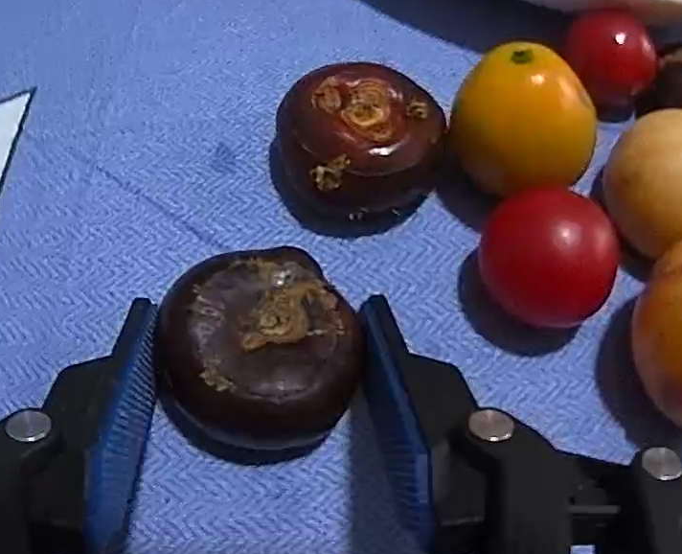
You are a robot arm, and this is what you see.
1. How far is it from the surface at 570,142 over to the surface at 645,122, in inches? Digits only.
1.2
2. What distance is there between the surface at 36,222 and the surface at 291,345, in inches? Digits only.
3.2
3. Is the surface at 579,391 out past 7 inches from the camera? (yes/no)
no
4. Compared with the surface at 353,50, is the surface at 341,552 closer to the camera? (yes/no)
yes
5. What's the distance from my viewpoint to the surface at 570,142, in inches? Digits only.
4.9
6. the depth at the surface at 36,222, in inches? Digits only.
5.5
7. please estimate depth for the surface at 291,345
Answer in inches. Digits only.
4.2
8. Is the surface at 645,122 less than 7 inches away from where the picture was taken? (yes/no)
yes
